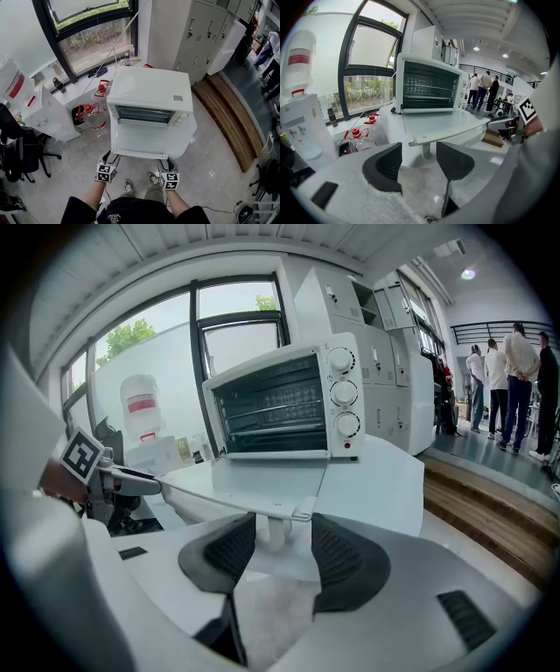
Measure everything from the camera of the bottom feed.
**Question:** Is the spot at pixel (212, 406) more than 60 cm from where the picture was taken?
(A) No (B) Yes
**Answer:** (A) No

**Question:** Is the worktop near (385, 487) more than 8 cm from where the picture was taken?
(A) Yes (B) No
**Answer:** (A) Yes

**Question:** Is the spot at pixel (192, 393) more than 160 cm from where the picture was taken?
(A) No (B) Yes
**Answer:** (A) No

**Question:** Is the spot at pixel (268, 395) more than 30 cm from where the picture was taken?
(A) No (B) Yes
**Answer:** (B) Yes

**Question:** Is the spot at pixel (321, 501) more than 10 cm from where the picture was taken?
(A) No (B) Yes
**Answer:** (B) Yes

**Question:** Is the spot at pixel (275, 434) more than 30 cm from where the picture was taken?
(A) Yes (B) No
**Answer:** (A) Yes

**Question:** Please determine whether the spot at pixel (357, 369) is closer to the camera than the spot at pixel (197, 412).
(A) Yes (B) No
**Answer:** (A) Yes

